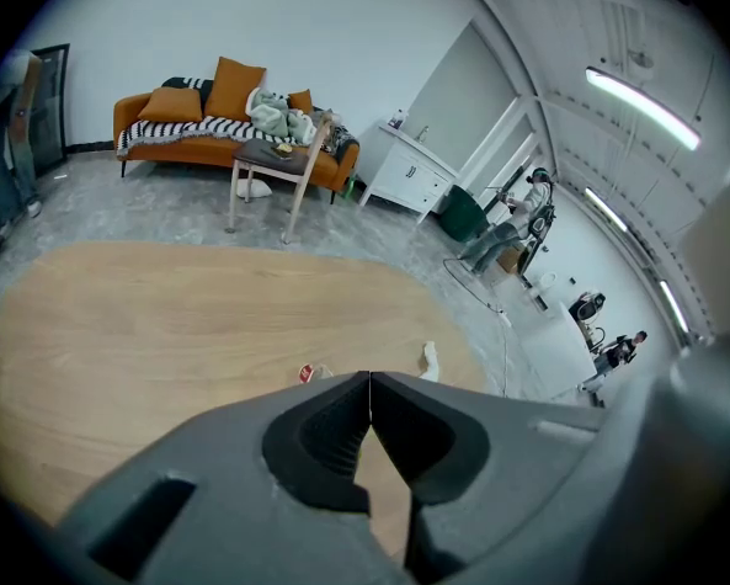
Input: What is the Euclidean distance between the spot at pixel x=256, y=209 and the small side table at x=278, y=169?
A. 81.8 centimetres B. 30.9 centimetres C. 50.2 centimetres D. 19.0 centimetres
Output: C
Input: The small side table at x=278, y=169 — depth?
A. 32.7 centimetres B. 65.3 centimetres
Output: B
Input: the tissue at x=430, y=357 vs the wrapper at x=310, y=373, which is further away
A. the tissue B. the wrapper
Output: A
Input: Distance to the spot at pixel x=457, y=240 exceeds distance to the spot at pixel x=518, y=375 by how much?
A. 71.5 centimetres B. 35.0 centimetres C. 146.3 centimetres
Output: C
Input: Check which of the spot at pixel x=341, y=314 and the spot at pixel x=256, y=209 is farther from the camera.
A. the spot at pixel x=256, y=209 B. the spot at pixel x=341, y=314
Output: A
